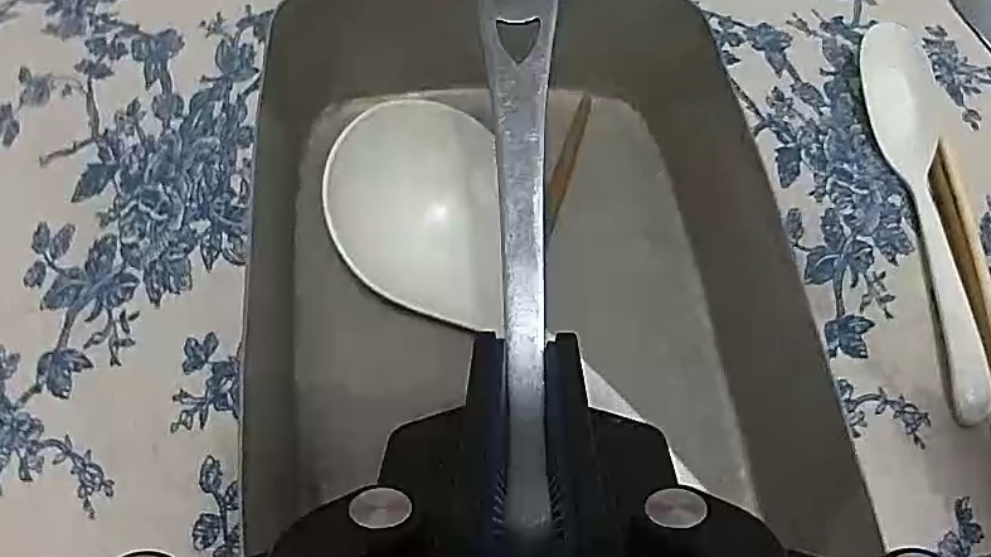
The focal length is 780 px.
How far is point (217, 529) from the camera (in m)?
0.166
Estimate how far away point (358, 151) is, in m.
0.204
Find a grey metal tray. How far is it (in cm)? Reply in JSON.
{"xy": [768, 304], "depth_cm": 18.9}
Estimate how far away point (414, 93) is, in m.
0.248
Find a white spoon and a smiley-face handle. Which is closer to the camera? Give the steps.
White spoon: pixel (409, 209), depth ≈ 20.0 cm
Smiley-face handle: pixel (519, 90), depth ≈ 15.0 cm
Depths: 15.0 < 20.0
Closer to the camera: smiley-face handle
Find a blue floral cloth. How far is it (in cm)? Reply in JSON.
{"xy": [25, 14], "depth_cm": 26.1}
